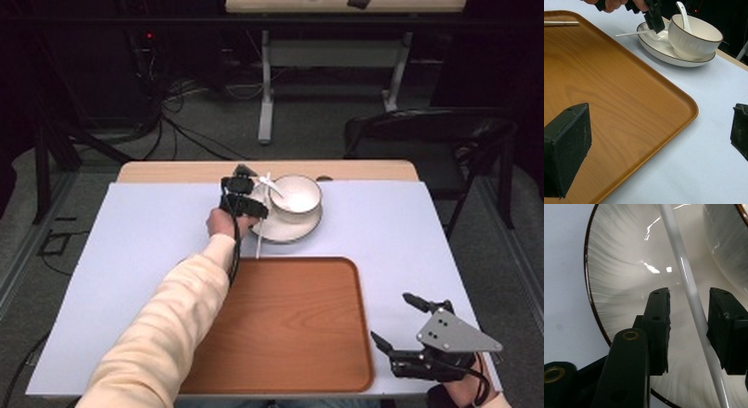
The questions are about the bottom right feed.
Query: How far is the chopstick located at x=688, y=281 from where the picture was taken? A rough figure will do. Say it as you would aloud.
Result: four inches
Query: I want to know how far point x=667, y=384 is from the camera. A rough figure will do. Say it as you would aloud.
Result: four inches
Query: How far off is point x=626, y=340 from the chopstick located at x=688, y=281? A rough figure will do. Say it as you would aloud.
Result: two inches
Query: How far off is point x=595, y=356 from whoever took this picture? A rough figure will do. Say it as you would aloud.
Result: five inches
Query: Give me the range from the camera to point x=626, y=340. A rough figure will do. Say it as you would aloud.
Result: three inches
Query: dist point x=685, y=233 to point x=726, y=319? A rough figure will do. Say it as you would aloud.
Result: three inches
